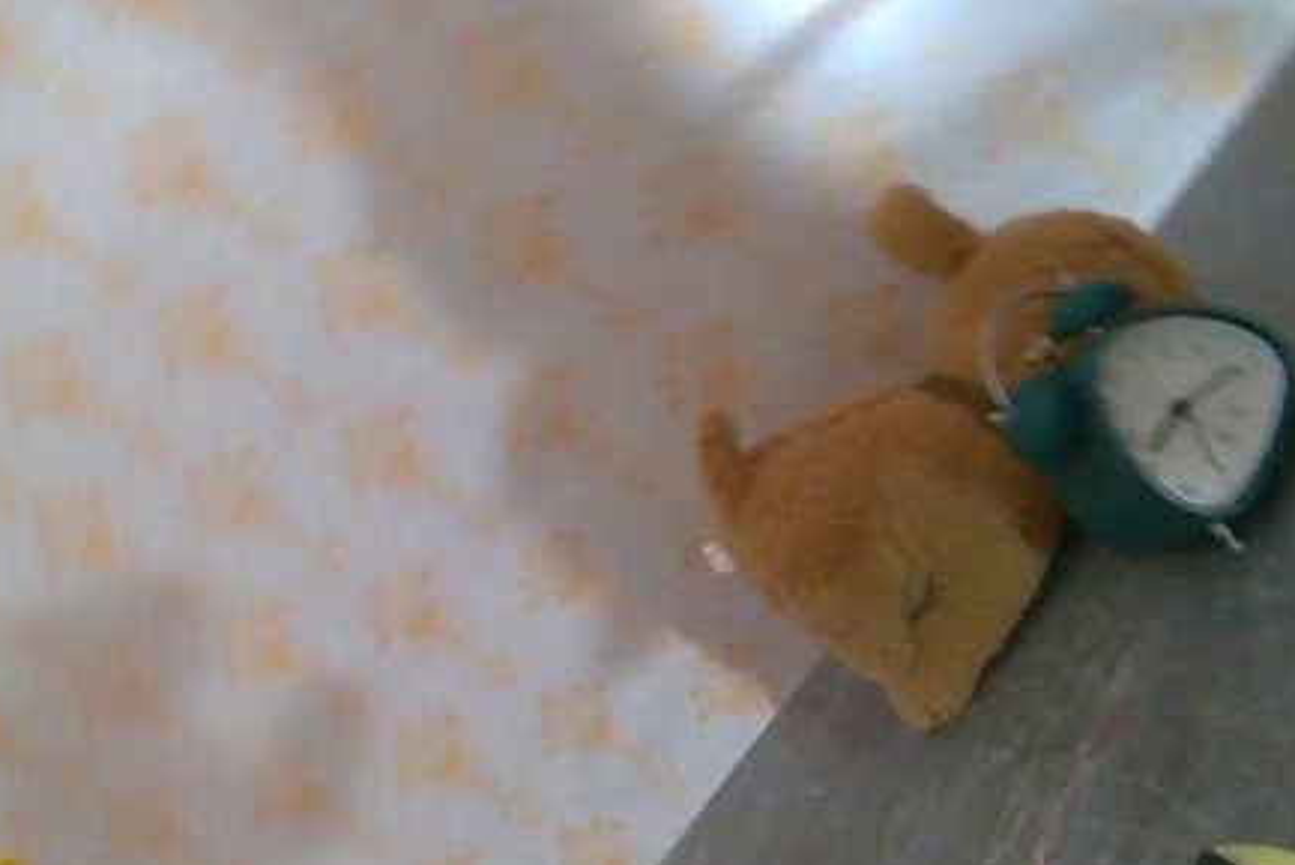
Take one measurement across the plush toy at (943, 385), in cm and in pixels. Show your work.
Actual span ≈ 21.3 cm
Endpoints: (798, 621), (1049, 213)
Span in the image = √((1049 - 798)² + (621 - 213)²) = 479 px
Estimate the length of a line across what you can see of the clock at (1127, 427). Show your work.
Actual span ≈ 8.8 cm
Endpoints: (1101, 536), (1158, 306)
Span in the image = √((1158 - 1101)² + (536 - 306)²) = 237 px
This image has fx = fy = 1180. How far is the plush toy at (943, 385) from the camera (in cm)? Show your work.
Distance = focal length · actual span / span in the image = 1180 · 21.3 / 479 = 52.5 cm
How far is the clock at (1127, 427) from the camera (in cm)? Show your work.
Distance = focal length · actual span / span in the image = 1180 · 8.8 / 237 = 43.8 cm
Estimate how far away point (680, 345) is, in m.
0.662
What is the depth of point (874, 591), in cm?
50.8
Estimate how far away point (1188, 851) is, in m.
0.370
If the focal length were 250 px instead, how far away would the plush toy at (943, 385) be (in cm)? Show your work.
Distance = focal length · actual span / span in the image = 250 · 21.3 / 479 = 11.1 cm
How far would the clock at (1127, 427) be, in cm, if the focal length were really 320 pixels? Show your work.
Distance = focal length · actual span / span in the image = 320 · 8.8 / 237 = 11.9 cm
